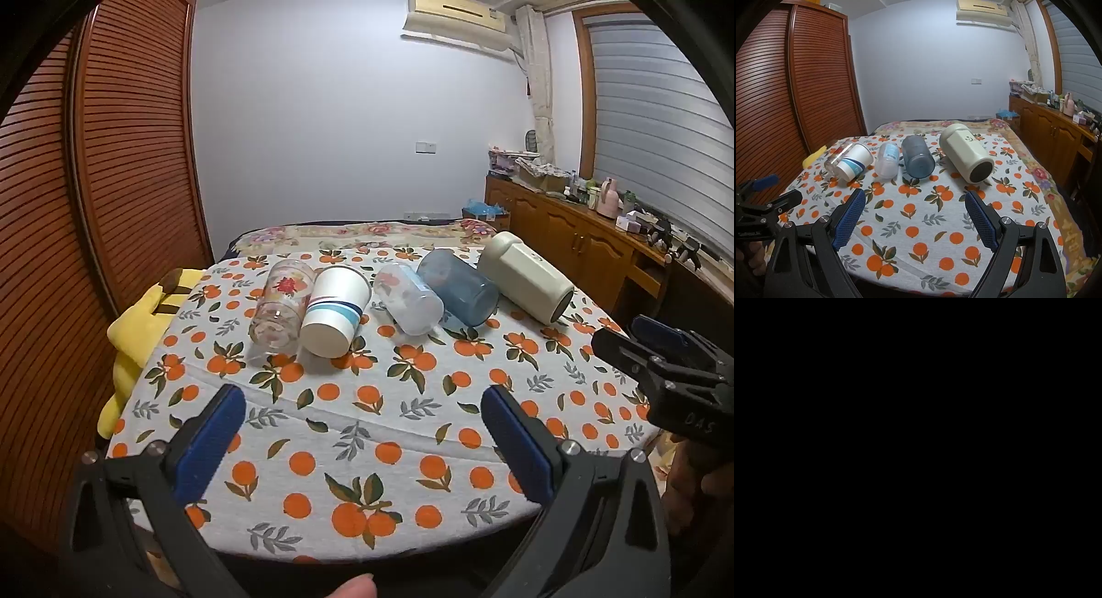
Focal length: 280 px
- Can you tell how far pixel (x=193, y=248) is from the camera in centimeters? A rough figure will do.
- roughly 108 cm
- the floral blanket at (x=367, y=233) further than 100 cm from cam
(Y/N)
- Y
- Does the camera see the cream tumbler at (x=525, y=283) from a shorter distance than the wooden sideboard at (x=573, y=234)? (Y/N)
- Y
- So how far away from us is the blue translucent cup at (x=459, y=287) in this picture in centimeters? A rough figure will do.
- roughly 32 cm
